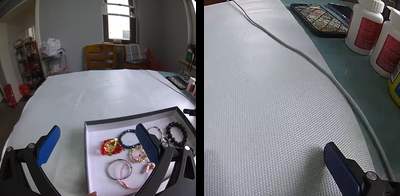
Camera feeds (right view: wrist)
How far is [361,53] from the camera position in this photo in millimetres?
219

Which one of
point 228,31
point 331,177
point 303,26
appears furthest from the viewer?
point 303,26

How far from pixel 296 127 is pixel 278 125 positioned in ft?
0.05

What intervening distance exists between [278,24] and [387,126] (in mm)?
232

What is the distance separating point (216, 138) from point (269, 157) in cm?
4.9

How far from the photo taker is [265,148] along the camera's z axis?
11.4 cm

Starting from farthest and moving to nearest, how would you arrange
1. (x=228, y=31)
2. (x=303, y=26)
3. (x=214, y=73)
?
(x=303, y=26)
(x=228, y=31)
(x=214, y=73)

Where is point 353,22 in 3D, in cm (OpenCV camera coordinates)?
(8.5, -11.0, 19.9)

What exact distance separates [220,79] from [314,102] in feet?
0.35

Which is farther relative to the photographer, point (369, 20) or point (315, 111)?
point (369, 20)

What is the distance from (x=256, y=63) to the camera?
0.577ft

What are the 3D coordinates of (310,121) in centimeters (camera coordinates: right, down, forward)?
(0.8, 2.1, 13.7)

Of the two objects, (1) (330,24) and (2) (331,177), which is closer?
(2) (331,177)

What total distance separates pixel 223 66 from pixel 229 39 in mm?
69

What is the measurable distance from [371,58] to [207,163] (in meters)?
0.24

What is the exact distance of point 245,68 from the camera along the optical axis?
0.17 m

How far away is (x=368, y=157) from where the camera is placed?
0.12m

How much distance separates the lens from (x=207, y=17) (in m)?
0.27

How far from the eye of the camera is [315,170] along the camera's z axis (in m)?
0.11

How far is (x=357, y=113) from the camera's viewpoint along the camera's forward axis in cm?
15.3

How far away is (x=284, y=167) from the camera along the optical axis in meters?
0.11

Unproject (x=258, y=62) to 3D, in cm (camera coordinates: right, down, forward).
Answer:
(-5.3, -4.5, 17.7)
